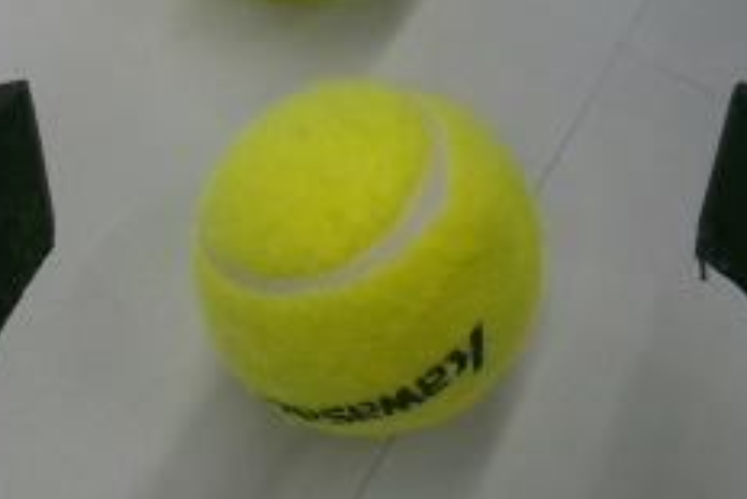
how wide the tennis ball seen at <368, 233> is (m)? Format: JSON
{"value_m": 0.060}

how far away is the tennis ball seen at <368, 233> from the camera in this shot
I need it in m. Format: JSON
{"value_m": 0.107}

